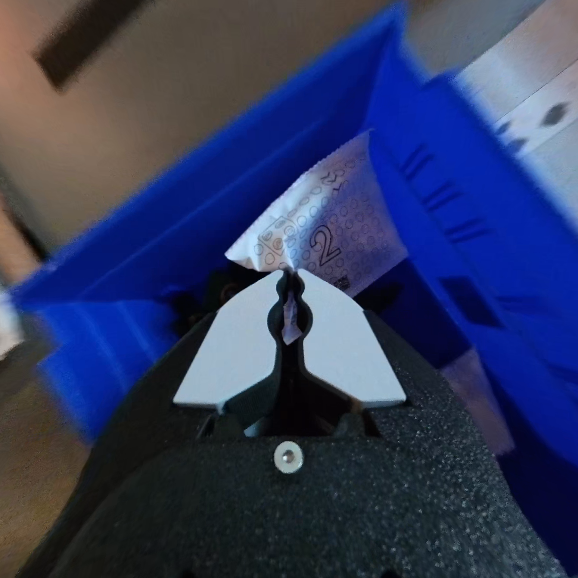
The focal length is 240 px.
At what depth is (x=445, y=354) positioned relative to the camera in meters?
0.188

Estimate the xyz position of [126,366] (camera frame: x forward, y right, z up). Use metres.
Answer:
(0.137, -0.092, -0.044)

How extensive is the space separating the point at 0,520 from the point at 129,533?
0.300 meters

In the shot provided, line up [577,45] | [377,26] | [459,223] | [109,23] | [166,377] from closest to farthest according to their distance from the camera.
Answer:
1. [166,377]
2. [377,26]
3. [459,223]
4. [577,45]
5. [109,23]

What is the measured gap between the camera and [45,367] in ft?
0.350

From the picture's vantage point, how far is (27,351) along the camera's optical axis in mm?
195

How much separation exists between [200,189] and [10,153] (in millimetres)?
280

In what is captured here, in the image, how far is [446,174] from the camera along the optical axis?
0.119 meters

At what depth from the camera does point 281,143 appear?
122mm

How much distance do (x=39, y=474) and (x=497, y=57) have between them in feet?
1.586

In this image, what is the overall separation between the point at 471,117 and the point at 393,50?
4.6cm

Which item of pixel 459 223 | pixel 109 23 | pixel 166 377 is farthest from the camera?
pixel 109 23

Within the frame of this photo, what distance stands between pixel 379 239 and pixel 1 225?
324 millimetres

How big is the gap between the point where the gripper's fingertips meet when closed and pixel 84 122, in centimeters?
26.2

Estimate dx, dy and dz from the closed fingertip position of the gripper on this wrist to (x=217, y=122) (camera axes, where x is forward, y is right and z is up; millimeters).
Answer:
(71, -63, 139)

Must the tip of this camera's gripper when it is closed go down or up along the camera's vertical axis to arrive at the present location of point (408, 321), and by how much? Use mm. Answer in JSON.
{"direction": "down", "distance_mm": 35}

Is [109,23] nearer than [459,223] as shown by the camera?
No

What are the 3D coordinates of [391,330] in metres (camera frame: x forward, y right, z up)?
(0.086, 0.036, -0.015)

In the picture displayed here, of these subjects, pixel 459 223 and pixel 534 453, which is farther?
pixel 534 453

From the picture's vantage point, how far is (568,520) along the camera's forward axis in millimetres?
145

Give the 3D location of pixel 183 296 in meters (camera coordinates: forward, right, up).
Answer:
(0.204, -0.089, -0.007)

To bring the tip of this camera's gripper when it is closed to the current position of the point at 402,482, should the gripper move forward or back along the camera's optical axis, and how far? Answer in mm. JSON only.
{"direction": "back", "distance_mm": 98}

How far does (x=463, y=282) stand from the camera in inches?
6.04

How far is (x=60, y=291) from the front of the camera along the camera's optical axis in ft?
0.403

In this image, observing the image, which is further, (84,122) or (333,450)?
(84,122)

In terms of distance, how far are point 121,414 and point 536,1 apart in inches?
14.04

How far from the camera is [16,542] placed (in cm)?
19.6
